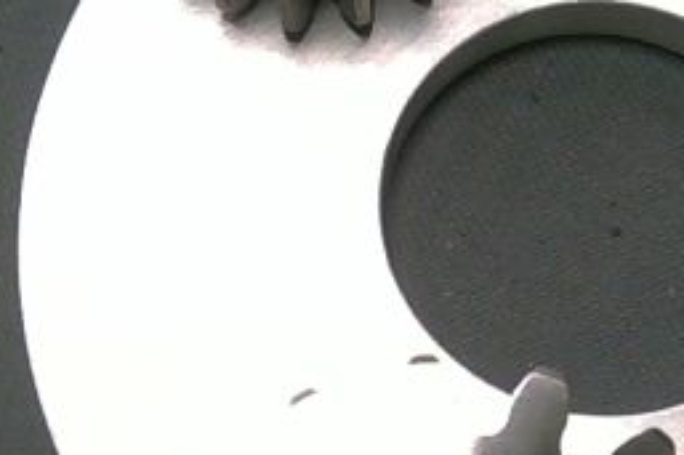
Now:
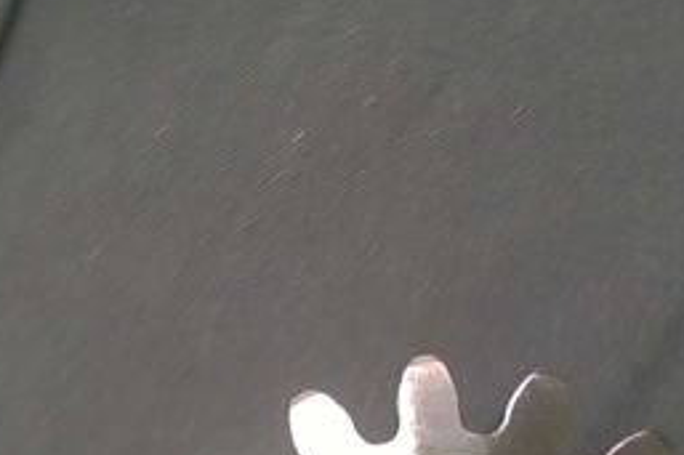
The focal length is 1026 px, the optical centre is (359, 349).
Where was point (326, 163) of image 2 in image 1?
out of view
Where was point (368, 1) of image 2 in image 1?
out of view
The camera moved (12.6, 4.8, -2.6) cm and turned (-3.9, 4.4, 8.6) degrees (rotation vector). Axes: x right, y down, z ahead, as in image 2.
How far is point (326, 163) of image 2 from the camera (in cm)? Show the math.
Match in image 1: out of view, so can't triangulate
Depth ~ 14.9 cm
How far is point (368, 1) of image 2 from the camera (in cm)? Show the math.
Match in image 1: out of view, so can't triangulate
Depth ~ 15.3 cm
